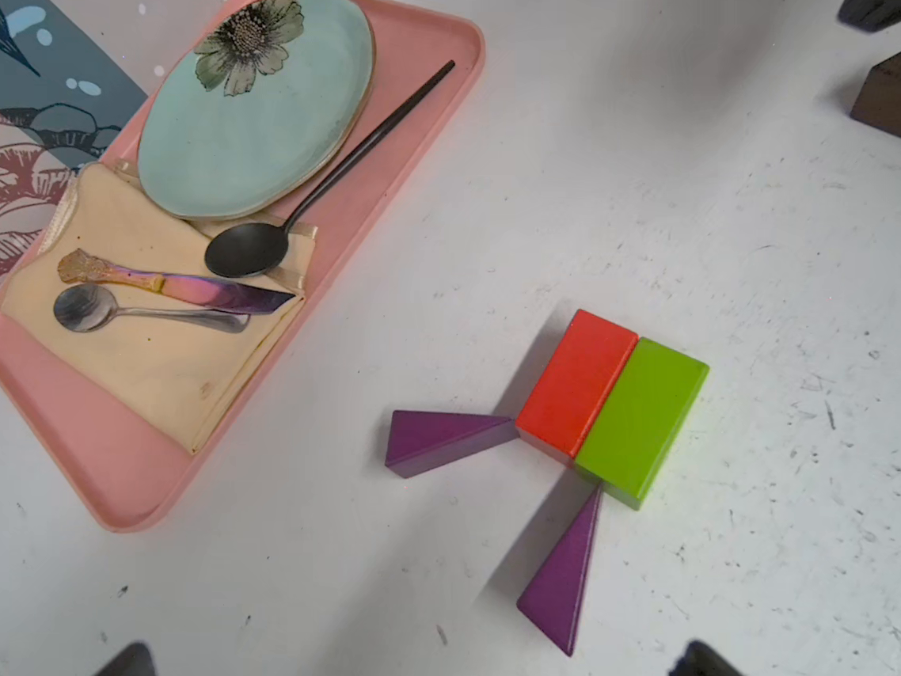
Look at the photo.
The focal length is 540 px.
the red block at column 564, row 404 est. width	0.028m
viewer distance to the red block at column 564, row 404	0.233m
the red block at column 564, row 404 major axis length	0.061m
